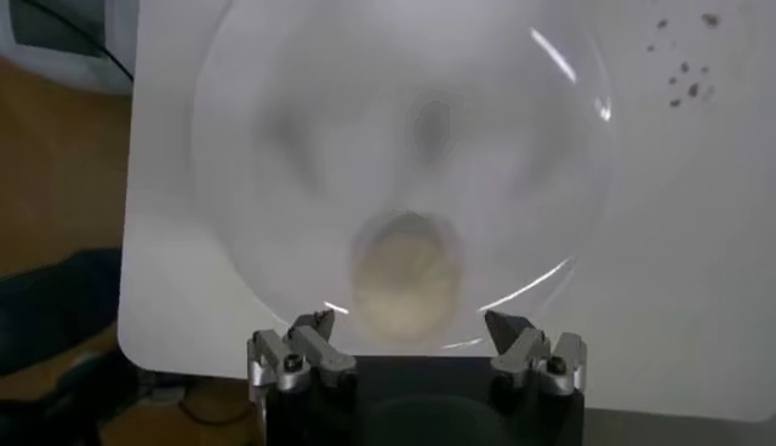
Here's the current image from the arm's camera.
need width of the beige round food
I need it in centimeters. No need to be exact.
8
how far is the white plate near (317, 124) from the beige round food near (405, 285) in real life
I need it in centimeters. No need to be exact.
14
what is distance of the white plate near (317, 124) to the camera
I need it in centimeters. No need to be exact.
31
